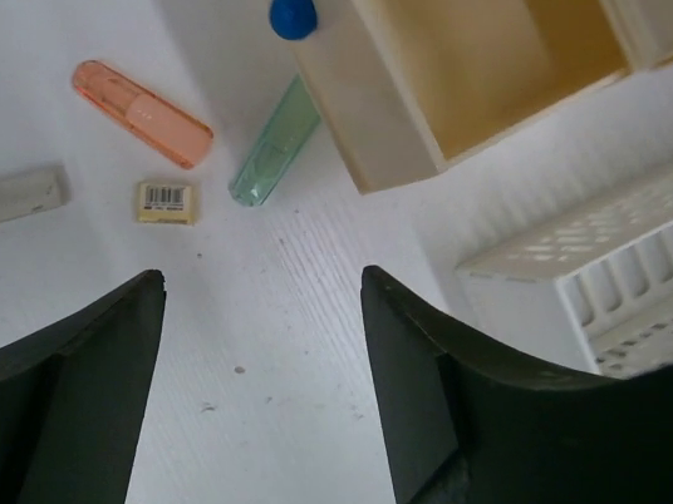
Prompt: Suppose a depth sensor read the eraser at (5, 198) as exactly as far away as the blue knob, and the reading for the blue knob was accurate. Was the reading for the eraser too low or too high?
Response: Too low

Prompt: First claim: the eraser is closer to the camera than the blue knob. Second claim: the blue knob is closer to the camera than the eraser. Which should be accepted, the first claim or the second claim?
Response: The second claim

Prompt: As a shutter curtain closes across the frame starting from the left, which is hidden last, the blue knob or the eraser?
Response: The blue knob

Prompt: From the camera's angle, does the blue knob head right if it's pushed away from the eraser?
Response: Yes

Prompt: To push the drawer at (462, 19) out of the shot without it ever being centred, should the camera turn right or left?
Response: Left

